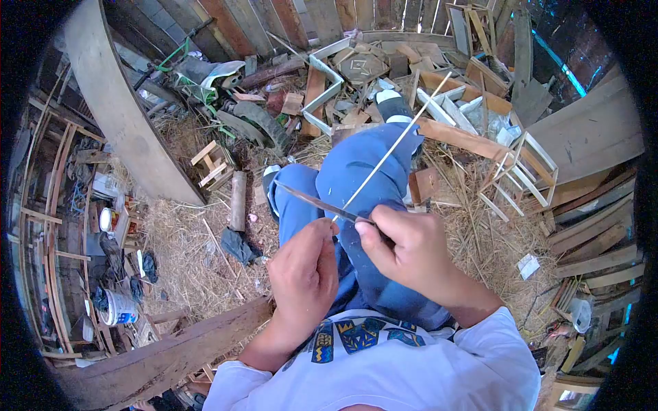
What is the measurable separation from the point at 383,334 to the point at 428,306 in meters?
0.12

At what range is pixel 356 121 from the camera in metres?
0.98

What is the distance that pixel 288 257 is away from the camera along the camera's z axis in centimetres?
19.8

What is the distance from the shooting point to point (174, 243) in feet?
3.44

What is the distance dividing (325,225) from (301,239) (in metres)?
0.03

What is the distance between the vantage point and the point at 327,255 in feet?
0.70

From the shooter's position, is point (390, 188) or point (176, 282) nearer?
point (390, 188)

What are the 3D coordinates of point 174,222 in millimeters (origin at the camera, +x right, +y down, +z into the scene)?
(-954, 89, 1036)

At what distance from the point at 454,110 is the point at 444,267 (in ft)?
2.98

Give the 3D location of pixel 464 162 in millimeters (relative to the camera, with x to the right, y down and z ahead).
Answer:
(633, -219, 830)

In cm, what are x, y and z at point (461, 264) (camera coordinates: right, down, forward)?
(58.0, 24.7, 77.2)

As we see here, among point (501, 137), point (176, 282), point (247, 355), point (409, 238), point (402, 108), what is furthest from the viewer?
point (176, 282)

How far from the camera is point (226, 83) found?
0.65 meters

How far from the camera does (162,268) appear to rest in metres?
1.05

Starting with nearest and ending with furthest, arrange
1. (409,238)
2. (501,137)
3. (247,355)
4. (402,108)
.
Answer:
(409,238) < (247,355) < (402,108) < (501,137)

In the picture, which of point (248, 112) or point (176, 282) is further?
point (176, 282)

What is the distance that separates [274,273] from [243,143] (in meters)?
1.16

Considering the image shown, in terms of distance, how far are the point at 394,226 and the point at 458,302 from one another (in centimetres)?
17.0

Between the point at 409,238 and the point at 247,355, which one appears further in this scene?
the point at 247,355

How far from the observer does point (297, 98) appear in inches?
42.37

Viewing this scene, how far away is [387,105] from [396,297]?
0.64 m

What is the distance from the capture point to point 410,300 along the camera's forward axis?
1.071ft

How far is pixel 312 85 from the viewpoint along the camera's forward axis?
1.03 meters
